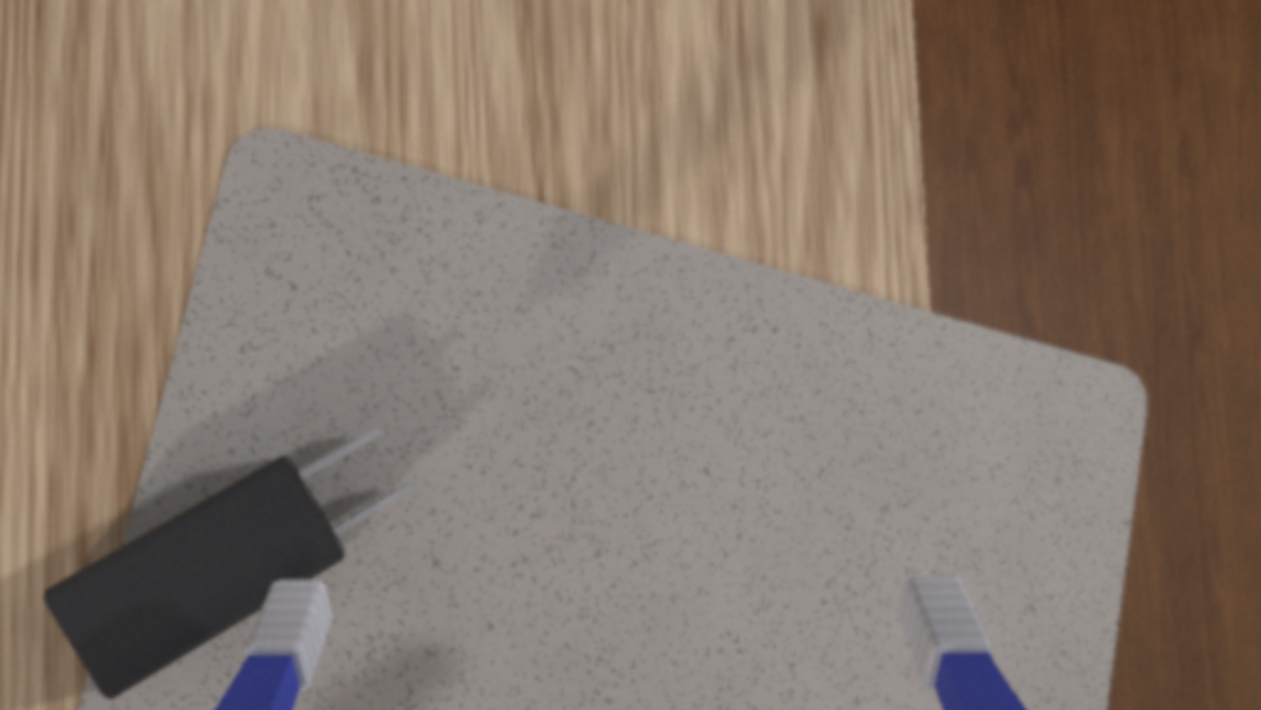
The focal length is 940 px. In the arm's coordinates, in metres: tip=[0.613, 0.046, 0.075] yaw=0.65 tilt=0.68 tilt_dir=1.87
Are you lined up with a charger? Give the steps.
Charger: at (199, 572)
Spot straight below the gripper: (551, 565)
Error right in the image ~ -0.070 m
Error up in the image ~ 0.003 m
Image right, in the arm's axes = (cos(yaw), sin(yaw)) = (cos(0.65), sin(0.65)) = (0.796, 0.605)
Image up, in the arm's axes = (-sin(yaw), cos(yaw)) = (-0.605, 0.796)
Move = error right * image right + error up * image up = -0.070 * (0.796, 0.605) + 0.003 * (-0.605, 0.796) = (-0.058, -0.040) m
Target = tip + move = (0.613, 0.046) + (-0.058, -0.040) = (0.555, 0.006) m
Distance to move = sqrt((-0.058)**2 + (-0.040)**2) = 0.070 m
Lined up (within 0.02 m)? 0.070 >= 0.02, so no
